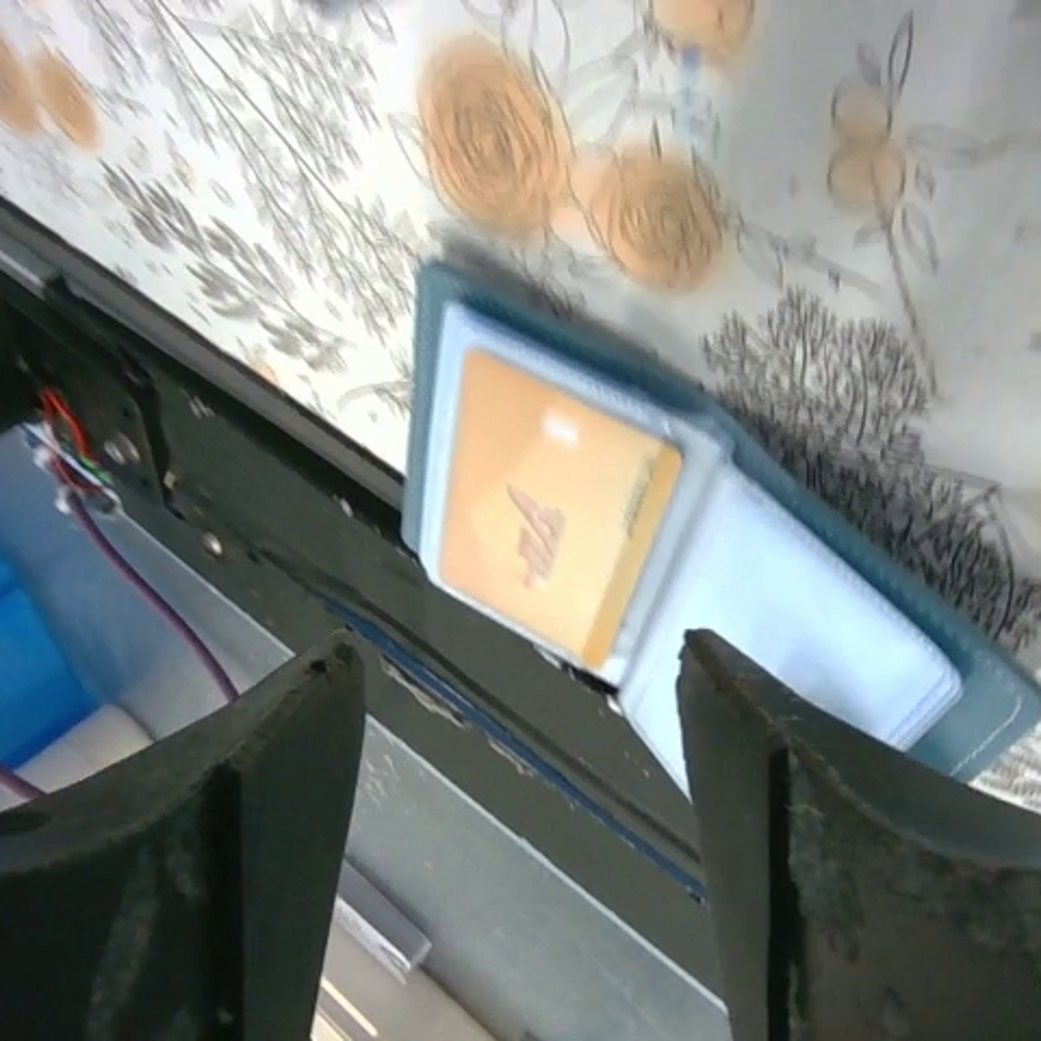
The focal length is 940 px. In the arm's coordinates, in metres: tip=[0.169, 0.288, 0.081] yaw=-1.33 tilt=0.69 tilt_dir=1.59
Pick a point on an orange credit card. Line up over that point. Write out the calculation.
Orange credit card: pixel (564, 476)
Spot straight below the gripper: (734, 445)
Gap right in the picture ≈ -0.038 m
Gap up in the picture ≈ -0.024 m
Picture right, in the arm's axes = (cos(yaw), sin(yaw)) = (cos(-1.33), sin(-1.33)) = (0.238, -0.971)
Picture up, in the arm's axes = (-sin(yaw), cos(yaw)) = (0.971, 0.238)
Move = gap right * picture right + gap up * picture up = -0.038 * (0.238, -0.971) + (-0.024) * (0.971, 0.238) = (-0.032, 0.031) m
New position = tip + move = (0.169, 0.288) + (-0.032, 0.031) = (0.137, 0.319) m
Length of the move = sqrt((-0.032)^2 + 0.031^2) = 0.045 m
Already lined up (within 0.02 m)? 0.045 >= 0.02, so no
